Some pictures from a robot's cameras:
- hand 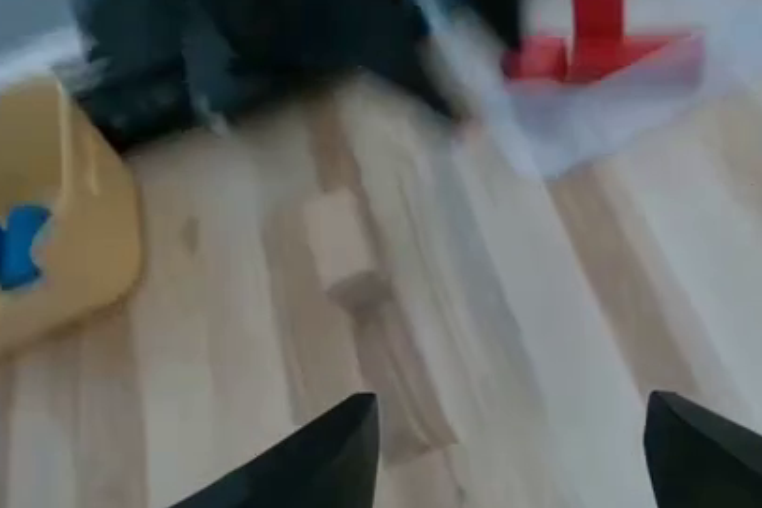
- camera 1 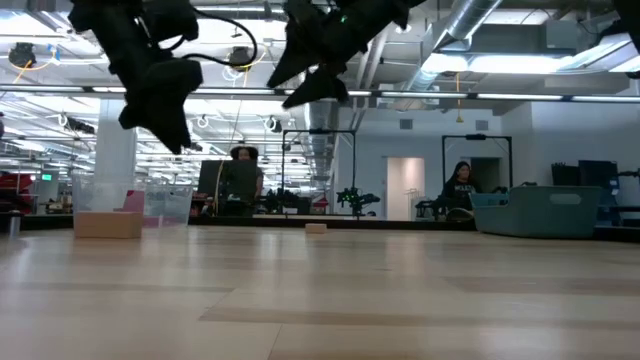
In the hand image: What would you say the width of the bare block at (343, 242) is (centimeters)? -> 3.4cm.
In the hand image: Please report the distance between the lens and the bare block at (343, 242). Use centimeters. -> 33.3cm.
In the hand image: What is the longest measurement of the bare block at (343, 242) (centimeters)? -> 6.9cm.
